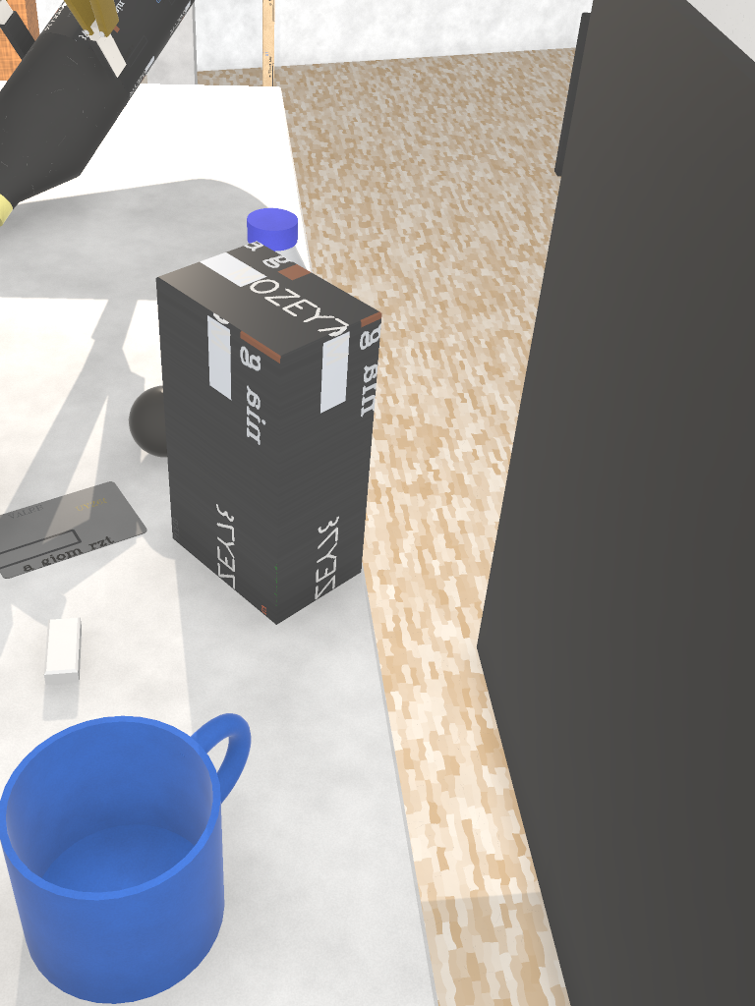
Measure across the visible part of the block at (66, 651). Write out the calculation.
Physical size ≈ 1.7 cm
Edges: (46, 650), (79, 652)
Apparent size = √((79 − 46)² + (652 − 650)²) = 33 px
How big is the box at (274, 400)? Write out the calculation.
Physical size ≈ 19.7 cm
Edges: (265, 247), (289, 616)
Apparent size = √((289 − 265)² + (616 − 247)²) = 370 px
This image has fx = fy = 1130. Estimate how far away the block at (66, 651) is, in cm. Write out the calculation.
Distance = focal length × physical size ÷ apparent size = 1130 × 1.7 ÷ 33 = 58.2 cm
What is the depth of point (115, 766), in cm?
47.9
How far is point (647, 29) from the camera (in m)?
1.085
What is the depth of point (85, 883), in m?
0.484
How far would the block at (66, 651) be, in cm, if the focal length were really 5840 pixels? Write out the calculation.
Distance = focal length × physical size ÷ apparent size = 5840 × 1.7 ÷ 33 = 300.8 cm
